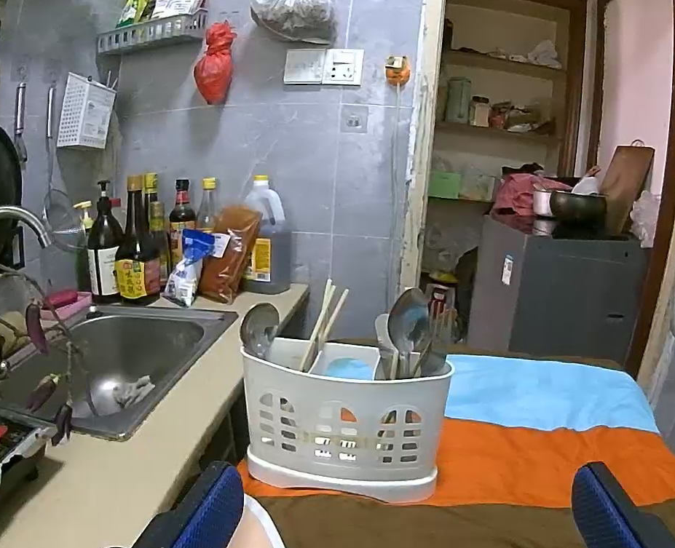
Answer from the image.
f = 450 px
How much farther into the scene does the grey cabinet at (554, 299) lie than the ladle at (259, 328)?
0.930 metres.
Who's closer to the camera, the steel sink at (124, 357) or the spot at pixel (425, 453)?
It's the spot at pixel (425, 453).
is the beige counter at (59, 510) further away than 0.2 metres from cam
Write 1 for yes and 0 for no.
1
